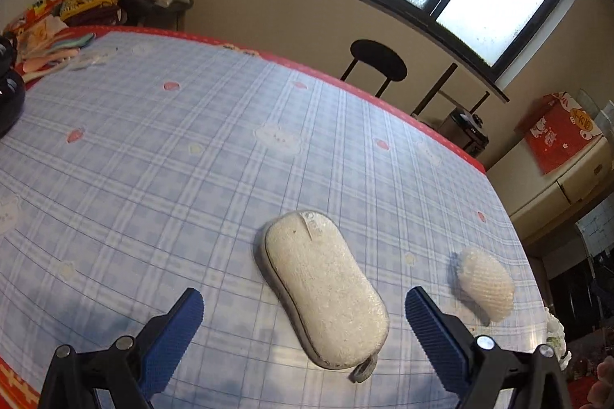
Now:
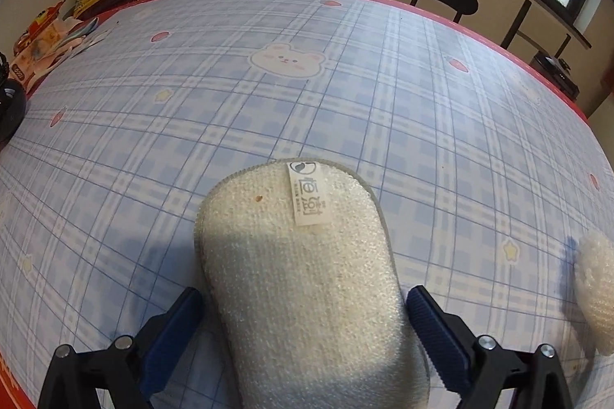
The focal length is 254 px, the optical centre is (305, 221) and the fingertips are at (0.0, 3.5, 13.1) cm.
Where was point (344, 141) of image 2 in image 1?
[318, 200]
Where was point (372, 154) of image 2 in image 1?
[333, 207]
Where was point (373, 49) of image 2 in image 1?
[330, 134]
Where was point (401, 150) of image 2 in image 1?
[347, 205]
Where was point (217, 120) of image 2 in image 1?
[244, 178]
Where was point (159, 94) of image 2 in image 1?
[192, 147]
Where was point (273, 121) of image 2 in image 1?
[279, 184]
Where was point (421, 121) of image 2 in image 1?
[357, 188]
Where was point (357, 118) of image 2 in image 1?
[324, 186]
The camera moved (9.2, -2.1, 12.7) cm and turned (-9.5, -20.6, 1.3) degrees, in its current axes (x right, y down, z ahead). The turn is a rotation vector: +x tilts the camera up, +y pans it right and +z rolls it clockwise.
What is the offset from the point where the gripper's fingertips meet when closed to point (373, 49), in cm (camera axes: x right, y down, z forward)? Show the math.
Same point in image 1: (330, 134)
Lens distortion: too large to triangulate
Depth by eye ≈ 18.0 cm
Right of the camera ≈ 6.0 cm
Down from the camera ≈ -15.1 cm
From the fingertips = (right, down, depth) - fingertips = (6.0, -15.1, 18.0) - (0.0, 3.5, 13.1) = (6.0, -18.6, 4.9) cm
Would the fingertips close on that exact spot? no
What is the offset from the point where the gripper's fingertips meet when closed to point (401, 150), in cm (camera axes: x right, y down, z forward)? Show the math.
Same point in image 1: (347, 205)
Lens distortion: too large to triangulate
Depth by eye ≈ 13.8 cm
Right of the camera ≈ 5.7 cm
Down from the camera ≈ -4.2 cm
From the fingertips = (right, down, depth) - fingertips = (5.7, -4.2, 13.8) - (0.0, 3.5, 13.1) = (5.7, -7.7, 0.7) cm
Would the fingertips close on that exact spot? no
